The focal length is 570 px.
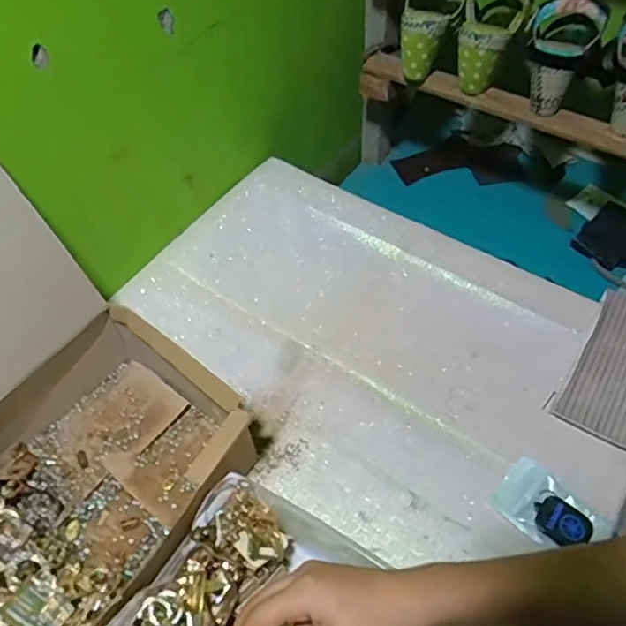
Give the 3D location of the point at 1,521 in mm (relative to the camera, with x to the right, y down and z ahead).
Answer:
(-283, 189, 530)

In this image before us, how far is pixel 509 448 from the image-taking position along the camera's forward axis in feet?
1.950

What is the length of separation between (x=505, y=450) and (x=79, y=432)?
0.446 m

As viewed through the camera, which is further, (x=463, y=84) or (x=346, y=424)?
(x=463, y=84)

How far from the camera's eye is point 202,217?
802 millimetres

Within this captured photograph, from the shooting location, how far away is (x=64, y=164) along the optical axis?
22.98 inches

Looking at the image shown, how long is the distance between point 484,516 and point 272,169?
1.753ft

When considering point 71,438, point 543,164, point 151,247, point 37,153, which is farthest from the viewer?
point 543,164

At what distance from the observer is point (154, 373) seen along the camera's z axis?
2.119 ft

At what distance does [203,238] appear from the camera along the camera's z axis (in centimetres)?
77.7

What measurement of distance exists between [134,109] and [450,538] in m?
0.548

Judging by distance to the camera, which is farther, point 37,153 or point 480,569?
point 37,153

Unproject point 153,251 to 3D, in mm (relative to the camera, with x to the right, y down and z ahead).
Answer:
(-208, -81, 741)

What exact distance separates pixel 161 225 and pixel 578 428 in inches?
21.33

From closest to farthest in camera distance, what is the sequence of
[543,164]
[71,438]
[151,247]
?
[71,438], [151,247], [543,164]

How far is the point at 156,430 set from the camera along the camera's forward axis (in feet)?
1.981

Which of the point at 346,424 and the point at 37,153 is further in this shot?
the point at 346,424

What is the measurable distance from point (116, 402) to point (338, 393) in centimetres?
24.4

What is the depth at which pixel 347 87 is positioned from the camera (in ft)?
3.119

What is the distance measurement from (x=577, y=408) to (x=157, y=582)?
43.9 cm

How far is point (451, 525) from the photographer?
0.555 m

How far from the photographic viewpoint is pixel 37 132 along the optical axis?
539 millimetres

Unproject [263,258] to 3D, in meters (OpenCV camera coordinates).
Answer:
(-0.065, -0.073, 0.750)
